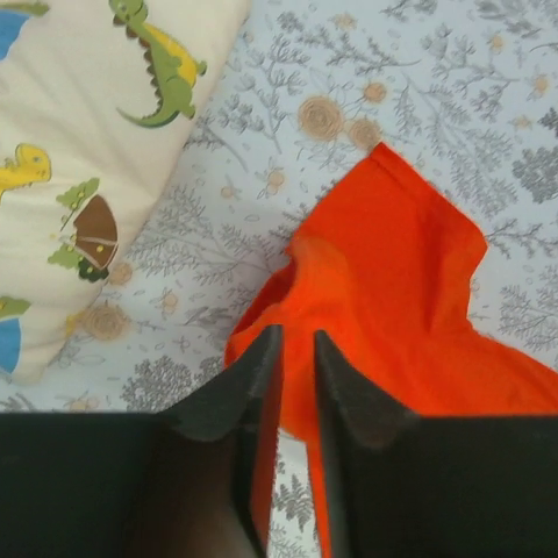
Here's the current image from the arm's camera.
### Where along the depth axis is the orange cloth @ (386,256), counting from the camera in inches?
about 15.3 in

### Where along the depth axis is the cream dinosaur t-shirt @ (71,99), counting from the camera in inches?
about 11.6 in

### gripper to the cream dinosaur t-shirt @ (71,99): go left or go right?
left

### Relative to the hand, does the orange cloth @ (386,256) fall on the left or right?
right

